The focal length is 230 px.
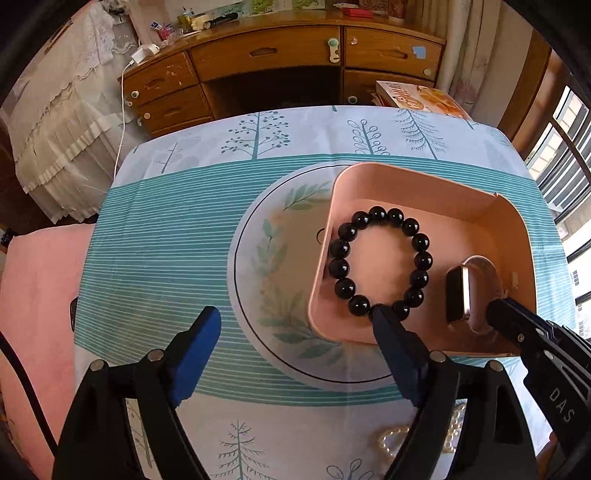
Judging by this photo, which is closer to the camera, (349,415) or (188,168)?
(349,415)

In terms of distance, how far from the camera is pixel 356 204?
0.187 metres

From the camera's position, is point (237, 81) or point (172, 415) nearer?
point (172, 415)

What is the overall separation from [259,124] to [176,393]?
0.292 meters

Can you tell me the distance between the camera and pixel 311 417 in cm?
13.0

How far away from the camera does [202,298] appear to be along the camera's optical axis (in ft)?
0.574

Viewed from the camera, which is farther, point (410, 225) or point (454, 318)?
point (410, 225)

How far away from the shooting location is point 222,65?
0.545 m

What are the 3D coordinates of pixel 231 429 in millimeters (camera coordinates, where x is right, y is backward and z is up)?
(-48, -129, -137)

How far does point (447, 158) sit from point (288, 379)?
0.284 m

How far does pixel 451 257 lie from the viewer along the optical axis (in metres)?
0.163

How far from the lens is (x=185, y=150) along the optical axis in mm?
259

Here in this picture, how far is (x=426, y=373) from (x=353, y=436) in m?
0.108

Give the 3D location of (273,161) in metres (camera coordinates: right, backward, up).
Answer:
(-0.021, -0.227, 0.094)

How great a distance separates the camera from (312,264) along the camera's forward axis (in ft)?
0.580

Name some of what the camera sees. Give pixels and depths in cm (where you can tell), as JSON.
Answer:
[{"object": "wooden desk", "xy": [296, 48]}, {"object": "leaf-pattern plate", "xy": [251, 259], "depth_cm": 18.4}, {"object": "pearl necklace", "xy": [399, 439]}, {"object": "magazine", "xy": [425, 96], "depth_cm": 42.9}, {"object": "black bead bracelet", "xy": [377, 214]}, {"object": "watch", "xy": [458, 295], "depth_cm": 13.3}]

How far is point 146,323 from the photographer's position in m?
0.170

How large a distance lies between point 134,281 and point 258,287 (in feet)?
0.444
